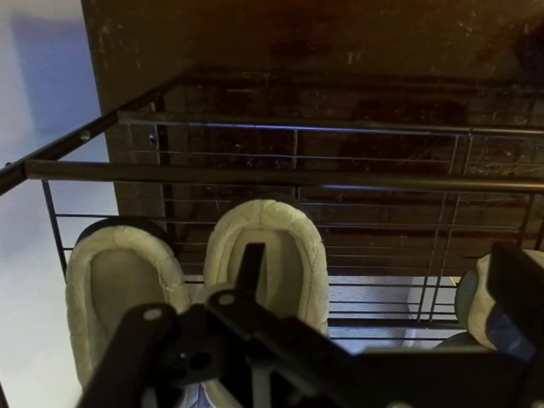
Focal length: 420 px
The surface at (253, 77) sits 23.0 in from the camera.
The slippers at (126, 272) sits 12.3 in from the camera.
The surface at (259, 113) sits 23.8 in from the camera.
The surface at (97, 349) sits 12.8 in from the camera.
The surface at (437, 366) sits 3.5 in from the camera.
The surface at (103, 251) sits 12.0 in from the camera.
